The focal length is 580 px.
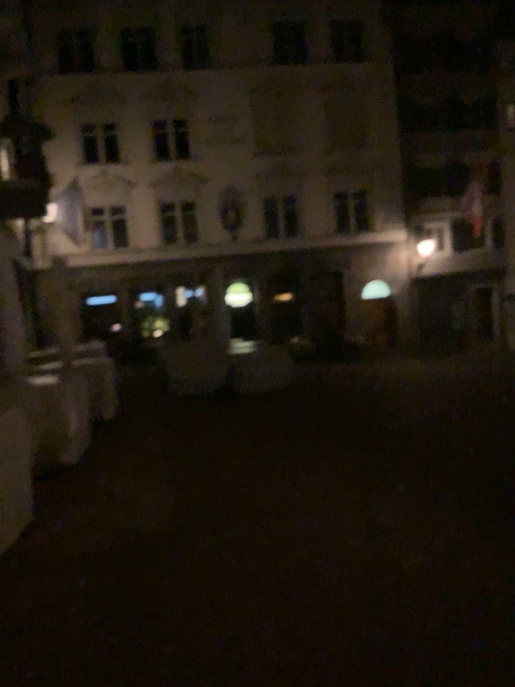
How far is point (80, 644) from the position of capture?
2.73m

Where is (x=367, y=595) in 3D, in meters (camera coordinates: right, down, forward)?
(0.61, 1.42, 3.17)

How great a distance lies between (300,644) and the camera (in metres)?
2.71

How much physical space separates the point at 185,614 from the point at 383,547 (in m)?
1.49

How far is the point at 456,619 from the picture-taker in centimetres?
294

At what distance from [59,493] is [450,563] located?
3.18m

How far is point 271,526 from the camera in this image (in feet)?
13.7

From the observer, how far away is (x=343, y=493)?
491 cm

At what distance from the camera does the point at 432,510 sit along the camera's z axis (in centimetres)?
458

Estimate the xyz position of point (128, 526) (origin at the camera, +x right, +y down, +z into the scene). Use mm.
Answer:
(-919, 1368, 4188)

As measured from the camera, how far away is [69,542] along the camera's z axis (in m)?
3.94

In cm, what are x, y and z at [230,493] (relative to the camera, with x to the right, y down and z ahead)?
(-21, 132, 487)

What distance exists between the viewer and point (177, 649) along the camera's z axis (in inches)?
105

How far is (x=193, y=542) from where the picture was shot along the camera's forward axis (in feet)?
12.8
